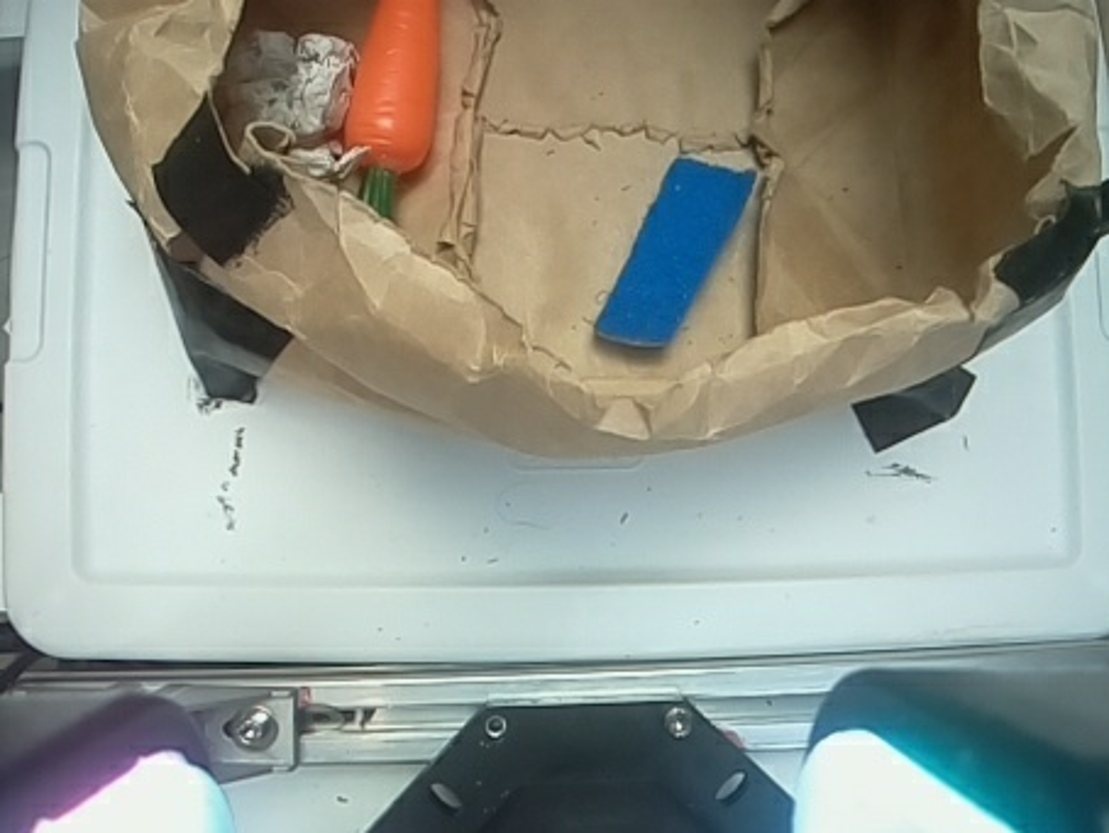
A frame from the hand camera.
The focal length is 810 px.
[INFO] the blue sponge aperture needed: 2.7 centimetres
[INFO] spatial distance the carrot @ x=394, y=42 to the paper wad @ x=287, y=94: 4.2 centimetres
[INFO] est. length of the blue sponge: 6.9 centimetres
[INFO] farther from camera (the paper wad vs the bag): the paper wad
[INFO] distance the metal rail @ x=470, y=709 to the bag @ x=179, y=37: 21.9 centimetres
